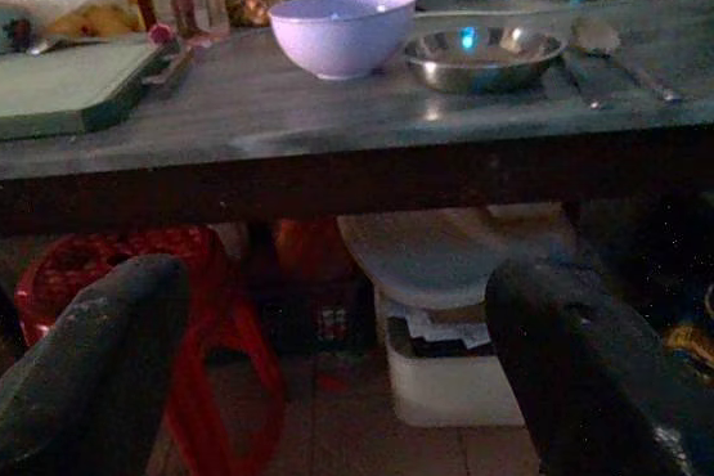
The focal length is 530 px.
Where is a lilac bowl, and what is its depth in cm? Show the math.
Position in the image: (341, 32)
Endpoints: (275, 41), (411, 28)
Size in pixels = √((411 − 275)² + (41 − 28)²) = 137 px
Actual size ≈ 12.4 cm
Distance = focal length × actual size / size in pixels = 530 × 12.4 / 137 = 48.0 cm
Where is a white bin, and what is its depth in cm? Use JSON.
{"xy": [443, 331], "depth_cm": 89.1}
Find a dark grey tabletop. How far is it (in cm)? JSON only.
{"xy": [275, 113], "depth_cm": 42.7}
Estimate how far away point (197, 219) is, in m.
0.439
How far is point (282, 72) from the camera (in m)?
0.520
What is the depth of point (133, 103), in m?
0.481
